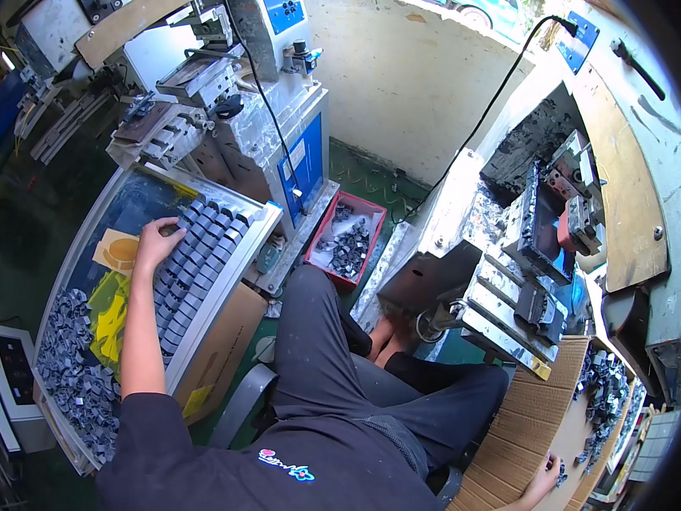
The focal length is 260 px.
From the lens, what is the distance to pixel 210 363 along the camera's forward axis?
0.679 metres

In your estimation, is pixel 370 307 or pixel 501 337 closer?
pixel 501 337

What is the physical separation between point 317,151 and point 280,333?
25.40 inches

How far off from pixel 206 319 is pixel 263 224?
0.739 ft

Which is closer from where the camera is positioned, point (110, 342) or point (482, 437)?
point (110, 342)

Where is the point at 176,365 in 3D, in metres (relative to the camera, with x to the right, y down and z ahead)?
(-0.323, 0.222, 0.415)

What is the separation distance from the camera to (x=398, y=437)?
394mm

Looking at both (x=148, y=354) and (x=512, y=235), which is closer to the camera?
(x=148, y=354)

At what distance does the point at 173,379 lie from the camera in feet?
1.331

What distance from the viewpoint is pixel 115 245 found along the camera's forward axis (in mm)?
512

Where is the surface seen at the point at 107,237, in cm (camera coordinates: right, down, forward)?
(-64.4, -5.8, 51.4)

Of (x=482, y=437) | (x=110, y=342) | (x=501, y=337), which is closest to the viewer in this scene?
(x=501, y=337)

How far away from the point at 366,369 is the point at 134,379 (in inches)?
20.83

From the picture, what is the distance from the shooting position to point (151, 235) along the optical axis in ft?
1.305

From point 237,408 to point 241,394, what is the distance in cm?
3.2

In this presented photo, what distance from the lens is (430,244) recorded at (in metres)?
0.539

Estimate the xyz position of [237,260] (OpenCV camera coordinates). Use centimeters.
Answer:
(-20.1, 0.8, 48.8)

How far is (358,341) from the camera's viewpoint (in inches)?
32.67

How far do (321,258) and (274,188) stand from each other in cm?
45.6

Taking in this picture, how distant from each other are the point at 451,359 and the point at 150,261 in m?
1.210

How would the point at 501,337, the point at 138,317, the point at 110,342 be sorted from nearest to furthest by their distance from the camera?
the point at 501,337 < the point at 138,317 < the point at 110,342

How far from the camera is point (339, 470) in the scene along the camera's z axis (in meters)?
0.209

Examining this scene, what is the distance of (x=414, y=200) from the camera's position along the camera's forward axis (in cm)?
139.7
